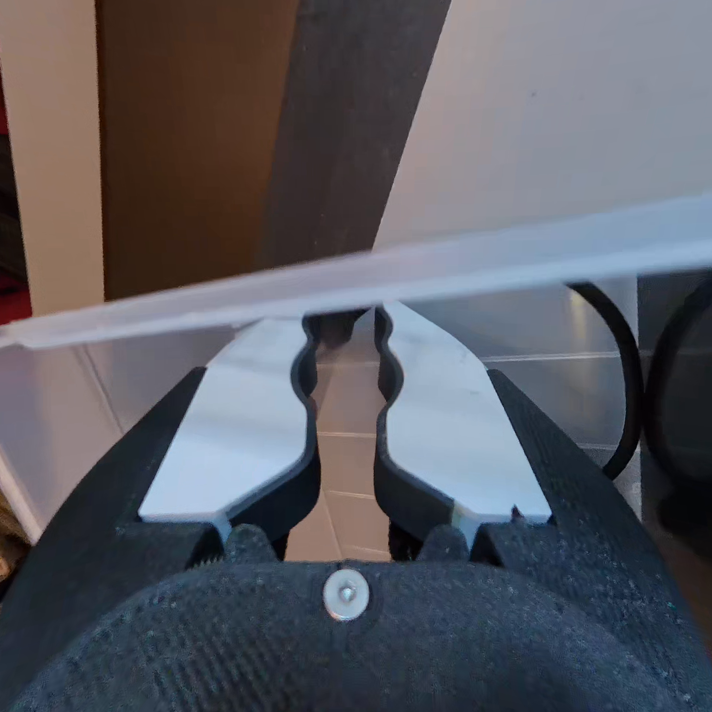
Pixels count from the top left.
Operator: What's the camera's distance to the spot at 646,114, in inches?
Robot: 3.9
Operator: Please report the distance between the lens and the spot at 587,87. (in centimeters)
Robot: 10.1
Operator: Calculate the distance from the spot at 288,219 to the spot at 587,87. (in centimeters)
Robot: 10.3
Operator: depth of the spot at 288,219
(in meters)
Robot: 0.148
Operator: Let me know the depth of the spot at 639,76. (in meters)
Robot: 0.096
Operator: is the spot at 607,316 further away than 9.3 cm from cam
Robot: yes
